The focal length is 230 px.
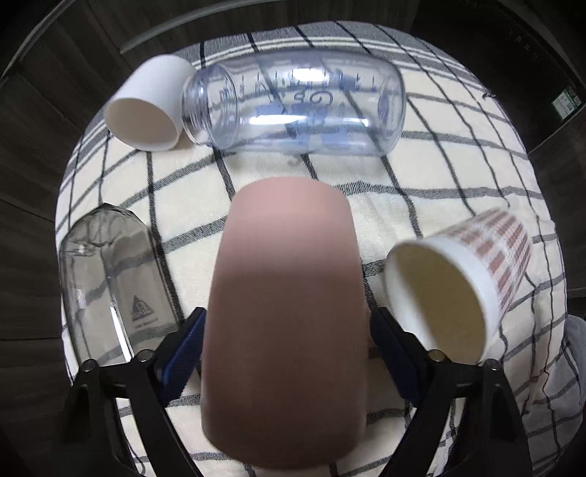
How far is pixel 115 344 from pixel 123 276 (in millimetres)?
55

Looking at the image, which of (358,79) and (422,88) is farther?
(422,88)

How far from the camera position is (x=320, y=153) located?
140mm

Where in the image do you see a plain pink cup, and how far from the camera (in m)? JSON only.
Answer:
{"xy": [286, 312], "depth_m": 0.068}

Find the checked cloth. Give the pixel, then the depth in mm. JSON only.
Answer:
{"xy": [421, 165], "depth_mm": 140}

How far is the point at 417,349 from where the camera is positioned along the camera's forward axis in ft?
0.234

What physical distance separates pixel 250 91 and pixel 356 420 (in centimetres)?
15.5

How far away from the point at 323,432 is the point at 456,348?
0.070 metres

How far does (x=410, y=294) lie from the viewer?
0.352 ft

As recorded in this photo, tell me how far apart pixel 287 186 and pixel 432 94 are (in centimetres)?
21.1

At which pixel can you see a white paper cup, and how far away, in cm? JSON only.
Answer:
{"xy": [147, 106], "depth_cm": 10.0}

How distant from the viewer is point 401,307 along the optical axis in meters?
0.114

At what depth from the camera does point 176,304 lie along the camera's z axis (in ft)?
0.422

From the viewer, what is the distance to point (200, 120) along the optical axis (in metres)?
0.101

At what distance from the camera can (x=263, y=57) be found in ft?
0.292

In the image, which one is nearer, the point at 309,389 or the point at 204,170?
the point at 309,389

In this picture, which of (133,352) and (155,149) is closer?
(133,352)

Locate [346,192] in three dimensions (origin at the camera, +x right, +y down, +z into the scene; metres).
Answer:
(0.036, -0.036, 0.137)

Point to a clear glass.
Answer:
(110, 279)

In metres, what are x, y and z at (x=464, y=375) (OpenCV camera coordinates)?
(0.062, 0.045, 0.052)

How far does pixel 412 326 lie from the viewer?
0.109 metres
